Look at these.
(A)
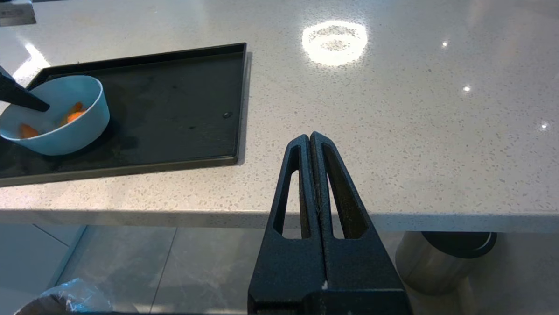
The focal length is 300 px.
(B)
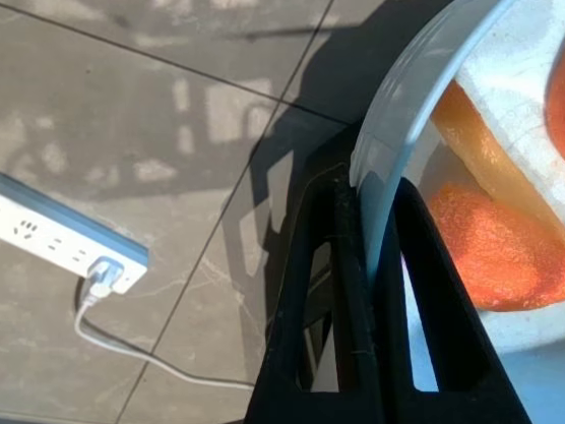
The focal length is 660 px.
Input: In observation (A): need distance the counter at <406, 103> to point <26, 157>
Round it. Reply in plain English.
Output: I get 0.49m.
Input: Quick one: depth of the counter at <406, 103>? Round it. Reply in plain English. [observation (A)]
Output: It's roughly 0.37m from the lens.
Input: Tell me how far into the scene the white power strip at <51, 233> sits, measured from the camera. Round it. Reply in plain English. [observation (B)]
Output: Somewhere near 0.70m.
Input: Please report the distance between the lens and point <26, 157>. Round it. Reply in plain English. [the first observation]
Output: Its depth is about 0.39m.
